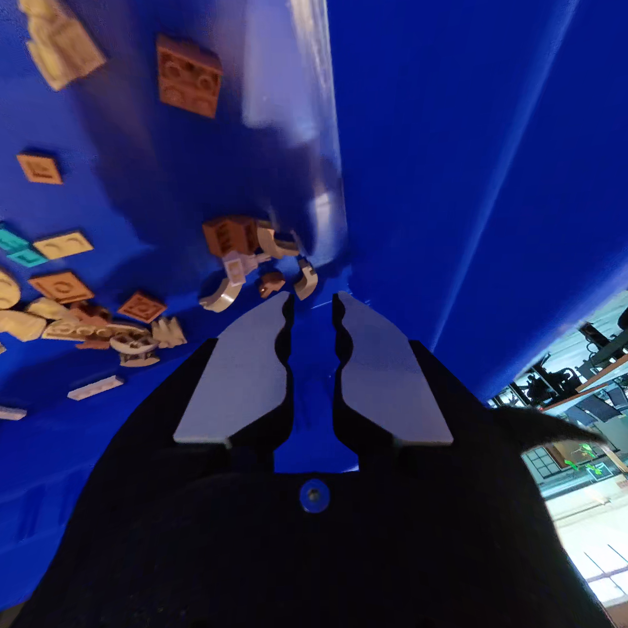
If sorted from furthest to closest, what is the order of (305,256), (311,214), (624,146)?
(305,256) → (311,214) → (624,146)

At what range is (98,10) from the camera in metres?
0.067

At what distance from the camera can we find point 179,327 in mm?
154

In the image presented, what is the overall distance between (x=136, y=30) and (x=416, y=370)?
125 mm

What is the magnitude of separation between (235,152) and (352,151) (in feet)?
0.148

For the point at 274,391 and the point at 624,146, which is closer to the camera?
the point at 624,146

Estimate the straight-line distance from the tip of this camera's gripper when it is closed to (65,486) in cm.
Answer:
18.3

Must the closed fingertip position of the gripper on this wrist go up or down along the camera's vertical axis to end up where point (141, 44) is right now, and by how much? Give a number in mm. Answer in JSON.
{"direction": "up", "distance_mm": 66}

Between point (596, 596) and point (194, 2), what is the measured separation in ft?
21.397

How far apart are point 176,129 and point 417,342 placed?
0.111m

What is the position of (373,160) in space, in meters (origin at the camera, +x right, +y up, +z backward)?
(0.020, 0.053, -0.090)

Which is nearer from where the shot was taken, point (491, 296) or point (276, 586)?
point (276, 586)

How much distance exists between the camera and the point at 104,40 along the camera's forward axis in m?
0.071

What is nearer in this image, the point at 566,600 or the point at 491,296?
the point at 566,600

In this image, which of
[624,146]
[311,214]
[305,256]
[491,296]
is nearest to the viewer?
[624,146]

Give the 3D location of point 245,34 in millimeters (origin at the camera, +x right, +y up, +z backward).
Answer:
(-20, 83, -78)

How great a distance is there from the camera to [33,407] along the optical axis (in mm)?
175

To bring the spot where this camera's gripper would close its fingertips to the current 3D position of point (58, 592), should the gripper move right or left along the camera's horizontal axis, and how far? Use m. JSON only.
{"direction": "left", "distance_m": 0.040}

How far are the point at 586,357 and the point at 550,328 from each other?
15.829ft

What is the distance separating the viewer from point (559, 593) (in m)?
0.042

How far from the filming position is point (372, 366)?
0.274 ft

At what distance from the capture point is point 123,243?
114 millimetres

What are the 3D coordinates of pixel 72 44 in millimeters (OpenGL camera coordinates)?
(-62, 70, -68)

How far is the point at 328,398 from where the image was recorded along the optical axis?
15.6 cm

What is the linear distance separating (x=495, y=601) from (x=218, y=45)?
139 millimetres

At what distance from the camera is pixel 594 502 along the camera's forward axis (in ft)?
13.883

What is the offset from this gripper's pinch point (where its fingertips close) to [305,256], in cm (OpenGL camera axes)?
(-0.5, 2.3, -0.6)
